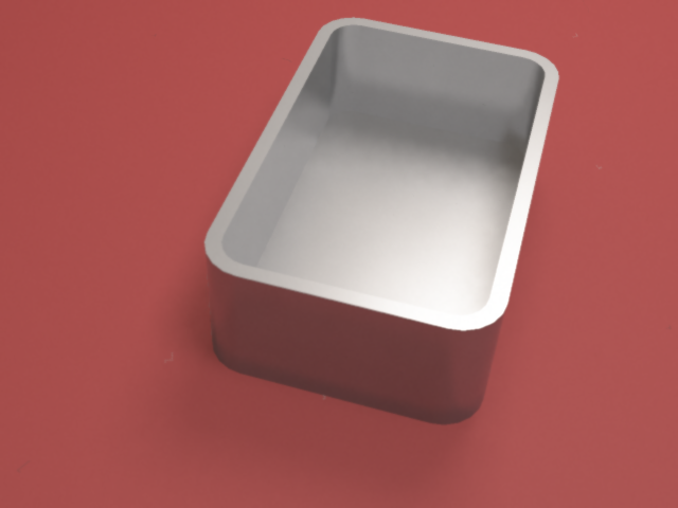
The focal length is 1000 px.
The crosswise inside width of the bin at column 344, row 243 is 11 cm.
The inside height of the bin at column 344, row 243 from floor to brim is 6 cm.
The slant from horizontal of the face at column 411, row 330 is 90 degrees.
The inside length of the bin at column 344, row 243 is 18 cm.
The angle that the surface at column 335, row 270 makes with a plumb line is 90 degrees.
